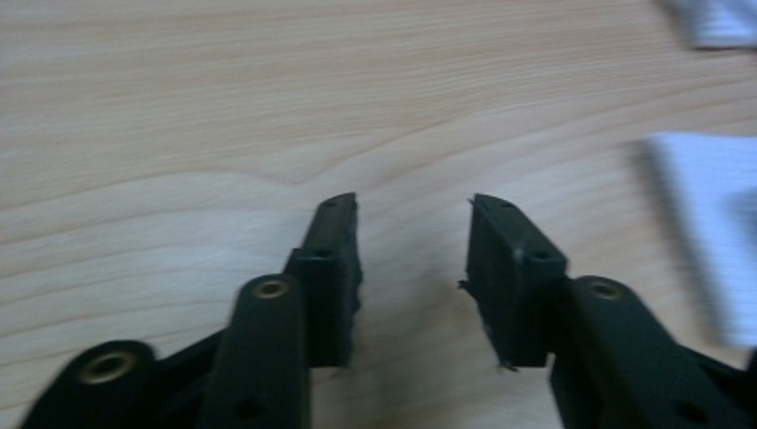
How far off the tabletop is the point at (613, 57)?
~0.0 cm
